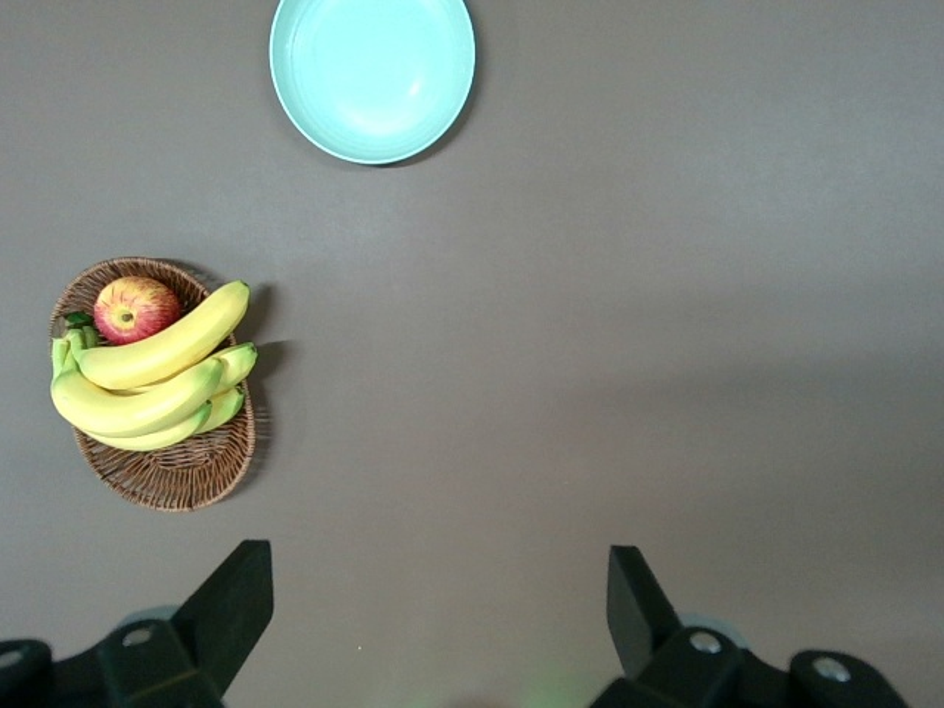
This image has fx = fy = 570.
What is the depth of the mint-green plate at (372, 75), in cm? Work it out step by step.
Physical span ≈ 19.4 cm
Edge pixels: (273, 82), (472, 82)
Span in pixels = 472 - 273 = 199 px
Distance from the camera = focal length * physical span / span in pixels = 570 * 19.4 / 199 = 55.6 cm
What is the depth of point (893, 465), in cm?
61.7
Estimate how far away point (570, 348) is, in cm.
61.0
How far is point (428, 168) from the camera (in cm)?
58.1
